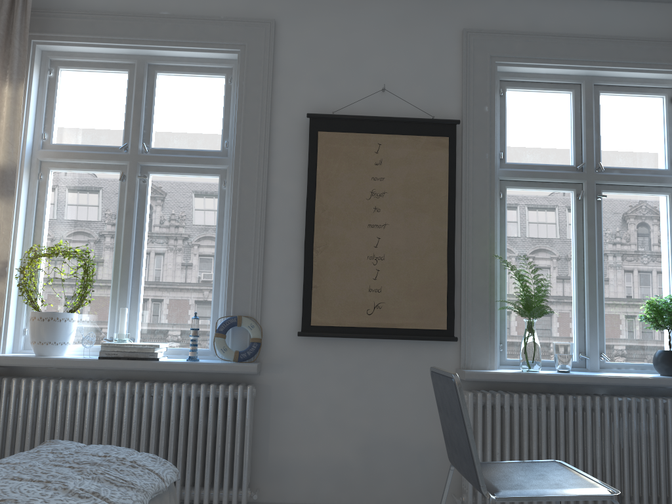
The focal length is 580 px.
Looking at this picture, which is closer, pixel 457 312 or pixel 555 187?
pixel 457 312

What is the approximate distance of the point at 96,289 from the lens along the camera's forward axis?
9.88ft

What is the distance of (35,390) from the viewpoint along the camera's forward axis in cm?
269

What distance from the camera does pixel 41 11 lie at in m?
3.03

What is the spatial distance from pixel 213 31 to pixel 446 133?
52.2 inches

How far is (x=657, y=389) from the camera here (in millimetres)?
2918

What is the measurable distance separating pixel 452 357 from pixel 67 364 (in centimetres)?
182

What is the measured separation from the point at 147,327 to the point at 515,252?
6.45ft

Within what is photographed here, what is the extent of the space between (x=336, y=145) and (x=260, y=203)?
489mm

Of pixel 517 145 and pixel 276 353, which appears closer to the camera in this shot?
pixel 276 353

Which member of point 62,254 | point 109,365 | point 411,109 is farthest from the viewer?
point 411,109

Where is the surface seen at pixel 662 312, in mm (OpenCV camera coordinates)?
(1623, 245, 2893)

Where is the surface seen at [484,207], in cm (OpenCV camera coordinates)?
(76, -28, 298)

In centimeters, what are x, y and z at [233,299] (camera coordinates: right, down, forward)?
(-51, 18, 288)

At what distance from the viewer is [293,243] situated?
9.66 feet

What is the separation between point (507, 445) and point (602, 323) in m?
0.87

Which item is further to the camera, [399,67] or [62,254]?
[399,67]

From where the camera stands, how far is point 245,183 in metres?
2.96

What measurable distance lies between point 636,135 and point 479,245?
3.73ft

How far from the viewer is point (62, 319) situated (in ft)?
9.12

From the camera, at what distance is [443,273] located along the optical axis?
291 cm

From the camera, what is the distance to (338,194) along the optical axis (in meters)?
2.94

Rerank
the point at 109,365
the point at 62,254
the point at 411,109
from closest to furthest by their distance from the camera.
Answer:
1. the point at 109,365
2. the point at 62,254
3. the point at 411,109
